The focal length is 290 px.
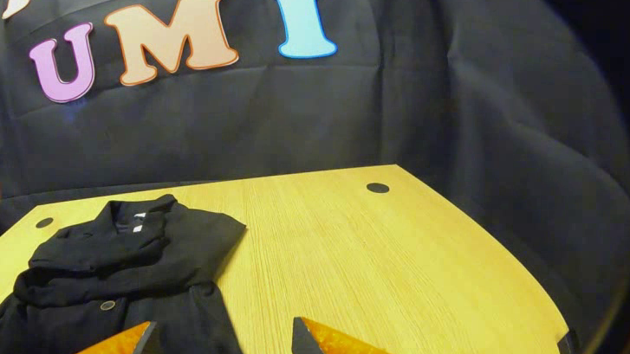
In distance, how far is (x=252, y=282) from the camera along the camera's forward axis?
1.204 feet

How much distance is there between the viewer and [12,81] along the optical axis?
56.2 centimetres

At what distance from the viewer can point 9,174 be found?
0.657m

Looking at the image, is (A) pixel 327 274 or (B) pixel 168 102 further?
(B) pixel 168 102

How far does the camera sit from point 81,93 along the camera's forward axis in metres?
0.673

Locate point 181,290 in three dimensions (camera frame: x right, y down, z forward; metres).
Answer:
(-0.175, 0.174, 0.327)

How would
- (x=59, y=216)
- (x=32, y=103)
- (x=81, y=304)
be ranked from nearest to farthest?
(x=81, y=304), (x=59, y=216), (x=32, y=103)

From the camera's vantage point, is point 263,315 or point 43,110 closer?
point 263,315

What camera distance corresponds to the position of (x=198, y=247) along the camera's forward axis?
412mm

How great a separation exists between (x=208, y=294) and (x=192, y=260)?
0.214 feet

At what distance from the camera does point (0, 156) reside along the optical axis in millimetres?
622

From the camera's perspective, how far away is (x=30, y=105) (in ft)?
2.044

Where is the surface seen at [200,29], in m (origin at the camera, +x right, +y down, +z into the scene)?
(-0.276, -0.510, 0.695)

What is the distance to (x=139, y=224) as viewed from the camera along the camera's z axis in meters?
0.500

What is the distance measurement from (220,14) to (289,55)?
24.7 cm

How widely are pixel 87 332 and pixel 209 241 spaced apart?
0.255 metres

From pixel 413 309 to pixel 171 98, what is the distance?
83.6cm

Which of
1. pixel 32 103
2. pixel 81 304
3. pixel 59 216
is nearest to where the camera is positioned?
pixel 81 304

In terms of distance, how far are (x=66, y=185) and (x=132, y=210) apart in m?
0.516

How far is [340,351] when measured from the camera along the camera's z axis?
0.338 feet

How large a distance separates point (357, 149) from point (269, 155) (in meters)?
0.272

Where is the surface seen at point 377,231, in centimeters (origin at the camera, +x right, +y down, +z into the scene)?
(11.9, 10.6, 51.5)

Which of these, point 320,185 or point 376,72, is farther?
point 376,72
